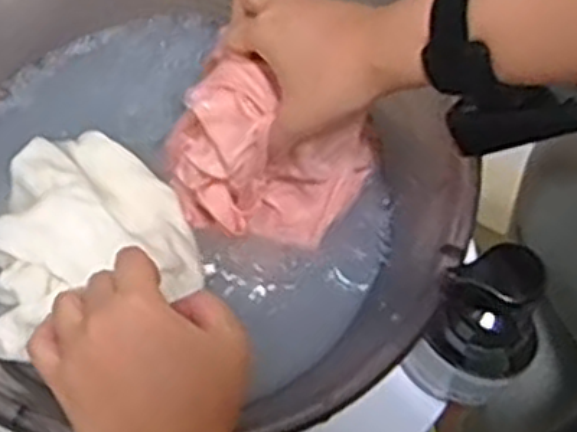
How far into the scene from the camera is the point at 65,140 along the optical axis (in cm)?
66.4

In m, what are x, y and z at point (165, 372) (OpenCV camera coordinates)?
(-0.059, 0.075, 0.445)

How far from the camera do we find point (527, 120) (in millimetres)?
493

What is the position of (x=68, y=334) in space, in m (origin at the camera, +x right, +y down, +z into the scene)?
(-0.113, 0.061, 0.475)

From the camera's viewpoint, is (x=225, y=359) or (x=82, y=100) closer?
(x=225, y=359)

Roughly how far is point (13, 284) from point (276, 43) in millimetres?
222

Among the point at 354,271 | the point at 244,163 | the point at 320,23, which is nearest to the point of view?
the point at 320,23

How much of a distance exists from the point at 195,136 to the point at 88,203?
3.25 inches

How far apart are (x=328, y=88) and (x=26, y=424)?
0.241 m

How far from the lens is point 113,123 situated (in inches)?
27.03

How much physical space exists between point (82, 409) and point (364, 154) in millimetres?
279

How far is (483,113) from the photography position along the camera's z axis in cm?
50.3

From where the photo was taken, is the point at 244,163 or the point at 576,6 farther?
the point at 244,163

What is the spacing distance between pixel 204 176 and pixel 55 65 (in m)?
0.185

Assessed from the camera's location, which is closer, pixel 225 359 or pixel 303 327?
pixel 225 359

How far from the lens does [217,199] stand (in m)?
0.606

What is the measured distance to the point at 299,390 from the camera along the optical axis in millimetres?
622

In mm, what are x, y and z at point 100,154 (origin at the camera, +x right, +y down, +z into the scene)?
(-131, -43, 644)

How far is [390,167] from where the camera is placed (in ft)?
2.233

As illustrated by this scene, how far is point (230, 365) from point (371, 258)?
215 mm

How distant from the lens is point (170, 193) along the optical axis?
64.3cm

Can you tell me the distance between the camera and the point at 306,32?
0.528 metres

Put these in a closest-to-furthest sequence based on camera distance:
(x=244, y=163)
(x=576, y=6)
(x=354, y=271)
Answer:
(x=576, y=6) < (x=244, y=163) < (x=354, y=271)
